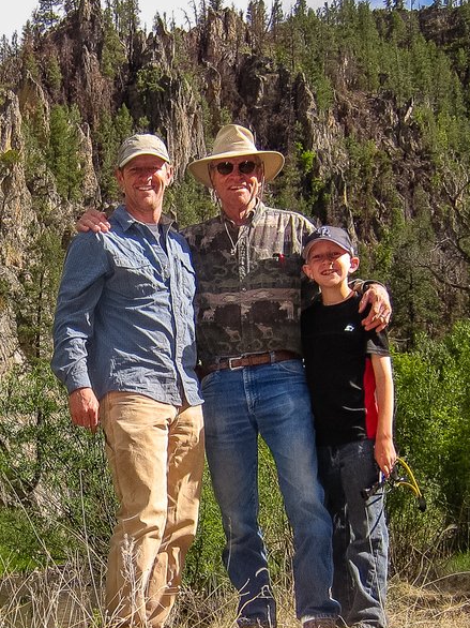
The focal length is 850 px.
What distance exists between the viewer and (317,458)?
4375 millimetres

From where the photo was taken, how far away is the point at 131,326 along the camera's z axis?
4.23 meters

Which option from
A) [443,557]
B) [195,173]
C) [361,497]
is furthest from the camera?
[443,557]

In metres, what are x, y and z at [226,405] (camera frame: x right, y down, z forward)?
(-0.04, 0.48, 4.43)

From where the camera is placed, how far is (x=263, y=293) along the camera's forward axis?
453 centimetres

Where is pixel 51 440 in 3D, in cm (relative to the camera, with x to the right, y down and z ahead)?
(-372, 257, 1723)

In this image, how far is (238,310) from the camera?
14.8 feet

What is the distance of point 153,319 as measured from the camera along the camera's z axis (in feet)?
13.9

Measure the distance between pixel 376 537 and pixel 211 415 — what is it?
104 cm

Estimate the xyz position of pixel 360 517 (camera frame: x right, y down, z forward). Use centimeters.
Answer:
(62, 101, 422)

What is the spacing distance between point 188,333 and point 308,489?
99 cm

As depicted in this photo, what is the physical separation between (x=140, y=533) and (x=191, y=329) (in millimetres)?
1072

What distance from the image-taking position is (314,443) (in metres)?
4.33

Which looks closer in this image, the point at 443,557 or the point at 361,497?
the point at 361,497

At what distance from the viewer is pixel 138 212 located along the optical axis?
4.46m

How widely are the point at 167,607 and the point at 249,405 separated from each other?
107 centimetres

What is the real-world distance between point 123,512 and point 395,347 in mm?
29854

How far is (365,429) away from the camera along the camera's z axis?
4.33 m

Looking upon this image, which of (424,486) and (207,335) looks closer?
(207,335)

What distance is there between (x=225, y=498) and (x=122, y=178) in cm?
177

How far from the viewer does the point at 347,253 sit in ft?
14.6

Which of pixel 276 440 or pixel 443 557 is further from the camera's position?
pixel 443 557

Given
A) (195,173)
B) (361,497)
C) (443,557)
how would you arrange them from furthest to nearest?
(443,557) > (195,173) > (361,497)
